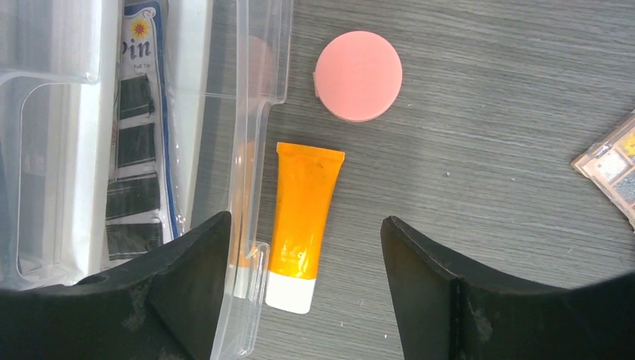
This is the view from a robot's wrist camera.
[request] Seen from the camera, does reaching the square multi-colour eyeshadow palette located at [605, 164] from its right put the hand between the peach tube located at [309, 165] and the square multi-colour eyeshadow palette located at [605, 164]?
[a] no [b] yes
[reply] a
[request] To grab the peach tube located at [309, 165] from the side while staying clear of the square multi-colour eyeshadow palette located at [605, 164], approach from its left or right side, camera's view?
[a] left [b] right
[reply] a
